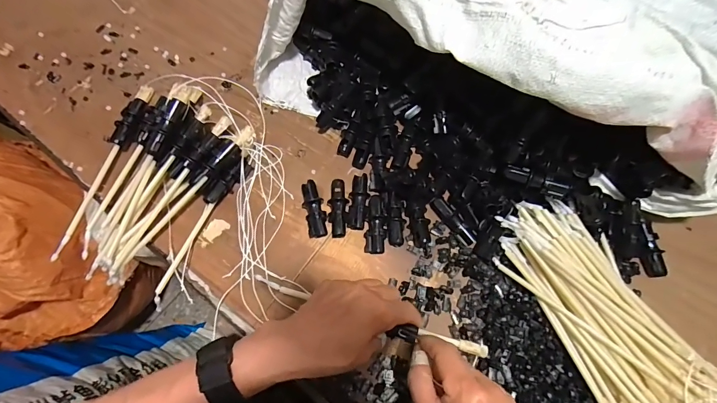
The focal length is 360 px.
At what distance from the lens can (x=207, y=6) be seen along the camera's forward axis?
515 mm

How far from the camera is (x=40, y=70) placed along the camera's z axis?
471 millimetres

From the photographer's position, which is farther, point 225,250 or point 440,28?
point 225,250

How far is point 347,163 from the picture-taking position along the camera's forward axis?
1.493ft

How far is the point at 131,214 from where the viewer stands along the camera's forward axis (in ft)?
1.28

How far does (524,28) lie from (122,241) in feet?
1.43

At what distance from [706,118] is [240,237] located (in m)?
0.46

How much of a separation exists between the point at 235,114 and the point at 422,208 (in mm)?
259

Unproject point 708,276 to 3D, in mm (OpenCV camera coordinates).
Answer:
(420, 91, 433)

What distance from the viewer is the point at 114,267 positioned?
1.233ft

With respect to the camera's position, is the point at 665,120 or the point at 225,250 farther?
the point at 225,250

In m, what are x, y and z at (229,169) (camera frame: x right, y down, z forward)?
(-0.148, -0.036, 0.412)

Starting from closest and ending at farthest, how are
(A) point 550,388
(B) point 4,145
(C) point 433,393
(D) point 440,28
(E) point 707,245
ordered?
(C) point 433,393
(D) point 440,28
(A) point 550,388
(E) point 707,245
(B) point 4,145

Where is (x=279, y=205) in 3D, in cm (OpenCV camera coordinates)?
(-9.4, 0.5, 43.0)

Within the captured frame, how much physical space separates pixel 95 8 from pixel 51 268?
0.40 m

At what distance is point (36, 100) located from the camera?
0.46 metres

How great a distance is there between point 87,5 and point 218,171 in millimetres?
335

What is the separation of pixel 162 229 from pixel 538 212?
419 millimetres

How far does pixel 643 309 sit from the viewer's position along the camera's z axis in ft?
1.20

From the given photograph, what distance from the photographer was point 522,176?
39.5 cm

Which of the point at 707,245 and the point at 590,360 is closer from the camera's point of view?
the point at 590,360

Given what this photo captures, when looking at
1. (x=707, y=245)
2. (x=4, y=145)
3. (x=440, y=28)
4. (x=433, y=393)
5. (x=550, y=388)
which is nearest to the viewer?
(x=433, y=393)

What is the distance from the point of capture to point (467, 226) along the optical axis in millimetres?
425
